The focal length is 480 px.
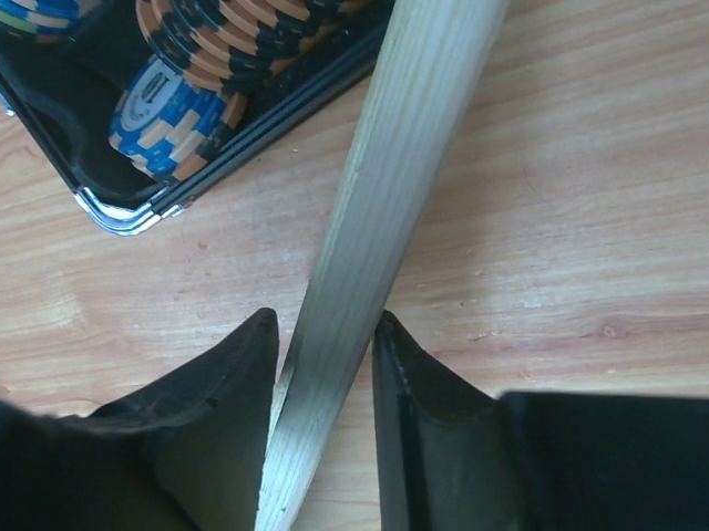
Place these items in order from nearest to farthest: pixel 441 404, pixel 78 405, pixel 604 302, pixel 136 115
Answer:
pixel 441 404
pixel 136 115
pixel 604 302
pixel 78 405

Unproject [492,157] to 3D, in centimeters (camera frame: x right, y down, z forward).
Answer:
(4.0, -3.2, 14.1)

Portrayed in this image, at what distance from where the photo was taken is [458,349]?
0.533 ft

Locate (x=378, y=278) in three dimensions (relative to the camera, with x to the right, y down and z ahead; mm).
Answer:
(5, 3, 111)

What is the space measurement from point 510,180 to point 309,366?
7.9cm

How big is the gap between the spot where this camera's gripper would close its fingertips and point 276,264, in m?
0.029

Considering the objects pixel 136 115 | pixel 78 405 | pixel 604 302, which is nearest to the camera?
pixel 136 115

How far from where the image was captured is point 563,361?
15.6 centimetres

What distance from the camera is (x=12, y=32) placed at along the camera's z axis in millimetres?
119

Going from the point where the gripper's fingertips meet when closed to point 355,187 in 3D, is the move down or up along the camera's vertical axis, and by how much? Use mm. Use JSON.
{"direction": "up", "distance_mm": 34}

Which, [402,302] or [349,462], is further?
[349,462]

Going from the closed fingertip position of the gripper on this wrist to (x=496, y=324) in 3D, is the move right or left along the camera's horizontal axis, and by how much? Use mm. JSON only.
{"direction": "right", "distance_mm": 58}

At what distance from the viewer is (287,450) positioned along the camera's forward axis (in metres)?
0.132

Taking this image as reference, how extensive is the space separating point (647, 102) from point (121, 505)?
0.147 m

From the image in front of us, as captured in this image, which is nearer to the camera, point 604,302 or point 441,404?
point 441,404

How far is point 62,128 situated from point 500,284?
13.6cm

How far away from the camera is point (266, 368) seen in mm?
117

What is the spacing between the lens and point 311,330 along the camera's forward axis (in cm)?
11.7

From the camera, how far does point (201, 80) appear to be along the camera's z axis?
113mm

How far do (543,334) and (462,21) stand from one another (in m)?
0.103

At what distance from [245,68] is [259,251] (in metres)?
0.068

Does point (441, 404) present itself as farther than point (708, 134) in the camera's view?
No

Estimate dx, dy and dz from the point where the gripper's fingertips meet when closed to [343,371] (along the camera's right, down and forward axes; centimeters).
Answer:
(0.9, 1.0, -2.8)

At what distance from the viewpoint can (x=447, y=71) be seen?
9.1cm

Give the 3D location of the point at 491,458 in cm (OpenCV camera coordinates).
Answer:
(1.0, 1.4, 3.6)

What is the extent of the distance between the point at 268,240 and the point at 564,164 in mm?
96

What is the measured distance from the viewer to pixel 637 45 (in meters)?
0.124
